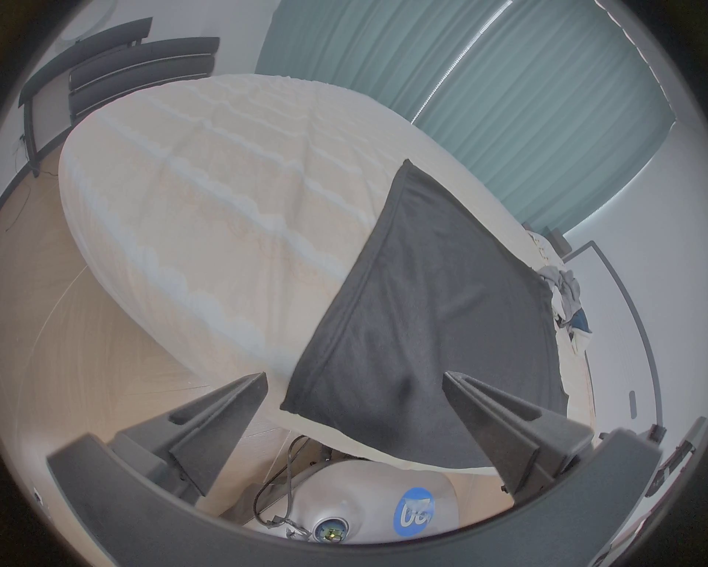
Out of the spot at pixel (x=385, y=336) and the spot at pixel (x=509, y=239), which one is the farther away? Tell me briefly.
The spot at pixel (x=509, y=239) is the more distant one.
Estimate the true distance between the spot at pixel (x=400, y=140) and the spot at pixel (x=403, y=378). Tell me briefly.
60.5 cm or so.
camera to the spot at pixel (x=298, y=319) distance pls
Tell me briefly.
Looks like 11.3 cm.
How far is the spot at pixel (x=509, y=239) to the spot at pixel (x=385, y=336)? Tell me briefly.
Best guess: 71.1 cm.
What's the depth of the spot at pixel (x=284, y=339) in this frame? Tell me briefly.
It's roughly 10.5 cm from the lens.
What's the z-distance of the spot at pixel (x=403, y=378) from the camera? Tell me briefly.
The camera is 12.2 cm from the spot at pixel (x=403, y=378).
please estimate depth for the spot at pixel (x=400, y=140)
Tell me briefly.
Approximately 47.1 cm.
